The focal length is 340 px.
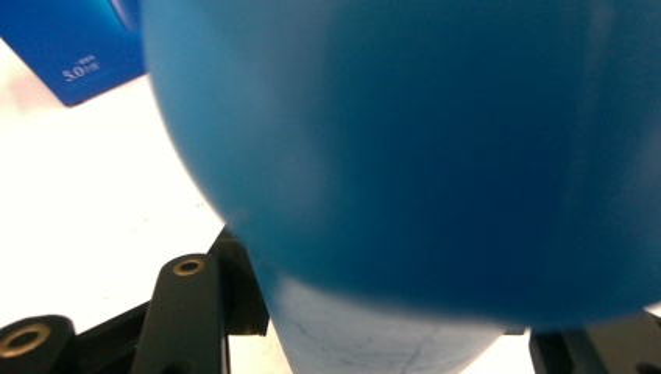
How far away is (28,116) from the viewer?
0.346 meters

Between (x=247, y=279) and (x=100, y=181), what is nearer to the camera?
(x=247, y=279)

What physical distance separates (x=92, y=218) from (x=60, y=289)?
0.187 feet

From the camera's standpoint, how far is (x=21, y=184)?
0.297m

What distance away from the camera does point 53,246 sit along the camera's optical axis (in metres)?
0.261

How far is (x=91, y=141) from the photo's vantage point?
322 mm

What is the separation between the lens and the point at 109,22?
1.052 feet

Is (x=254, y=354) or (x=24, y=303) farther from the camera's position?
(x=24, y=303)

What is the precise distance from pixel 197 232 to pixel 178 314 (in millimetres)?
208

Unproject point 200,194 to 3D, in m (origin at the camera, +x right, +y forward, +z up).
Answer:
(-0.107, 0.281, -0.005)

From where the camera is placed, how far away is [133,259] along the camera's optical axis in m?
0.251

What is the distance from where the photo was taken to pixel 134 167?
0.987ft

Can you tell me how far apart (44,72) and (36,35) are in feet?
0.115

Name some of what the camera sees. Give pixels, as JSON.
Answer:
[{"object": "bottle", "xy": [404, 156]}]

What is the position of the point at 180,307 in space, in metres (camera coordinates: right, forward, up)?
(-0.029, 0.066, -0.024)

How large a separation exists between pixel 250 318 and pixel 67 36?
0.355 meters

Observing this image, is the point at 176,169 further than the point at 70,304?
Yes

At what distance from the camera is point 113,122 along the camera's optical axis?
1.099 feet
